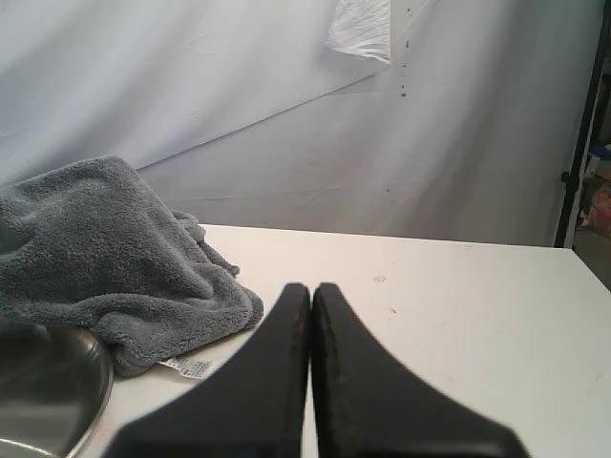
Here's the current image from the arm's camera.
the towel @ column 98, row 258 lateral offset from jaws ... left: 19.9 centimeters
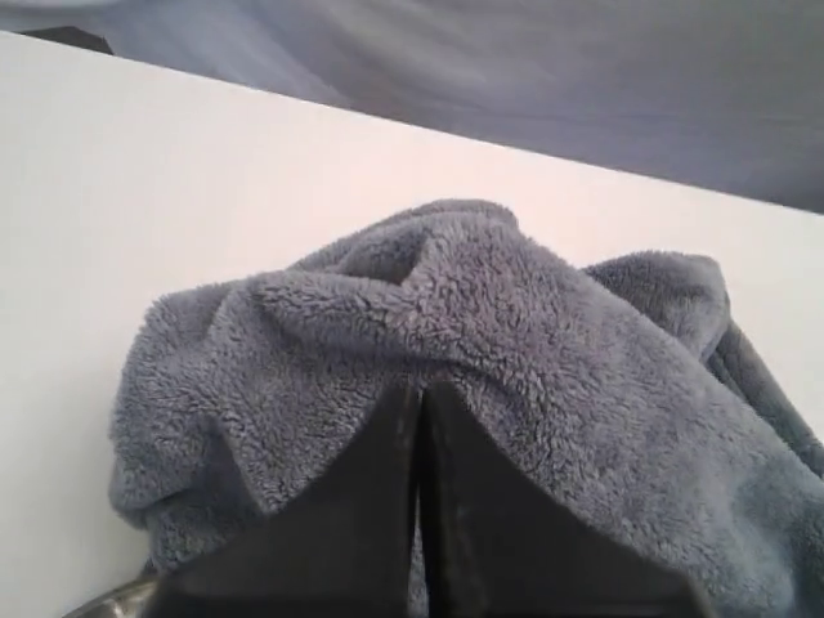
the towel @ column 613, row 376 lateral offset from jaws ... right: 5.9 centimeters
